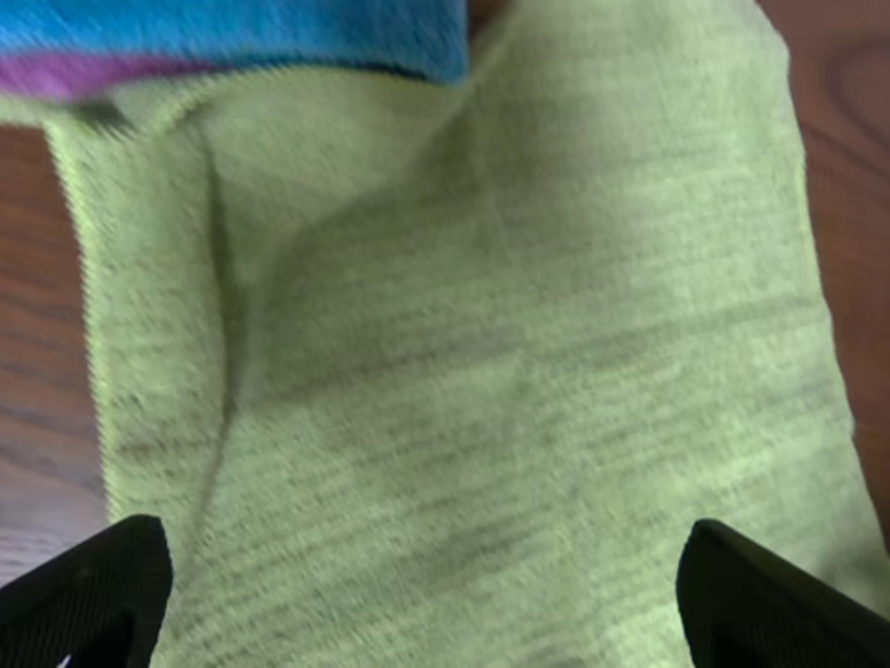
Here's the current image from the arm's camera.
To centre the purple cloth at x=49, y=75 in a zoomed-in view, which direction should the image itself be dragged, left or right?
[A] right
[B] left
[A] right
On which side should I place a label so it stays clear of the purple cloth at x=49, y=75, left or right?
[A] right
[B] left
[A] right
